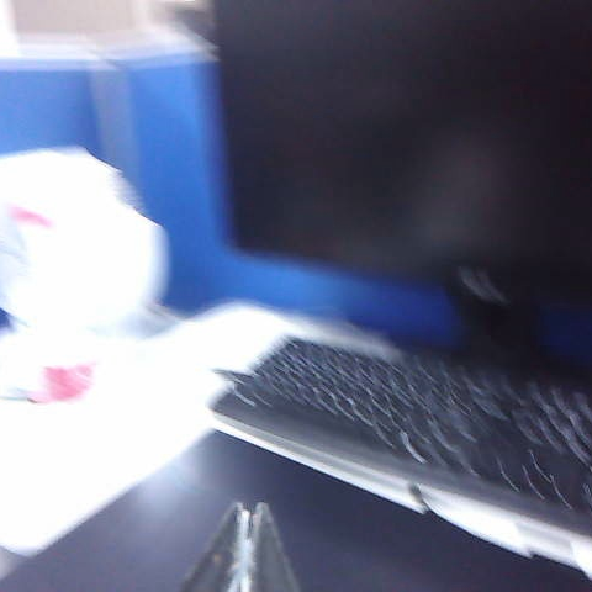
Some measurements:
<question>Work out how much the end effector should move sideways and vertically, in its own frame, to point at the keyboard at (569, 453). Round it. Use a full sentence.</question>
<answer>The alignment correction needed for the keyboard at (569, 453) in the tool frame is 21 cm right and 26 cm down.</answer>
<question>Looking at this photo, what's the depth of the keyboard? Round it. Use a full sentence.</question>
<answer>The keyboard sits 44 cm from the camera.</answer>
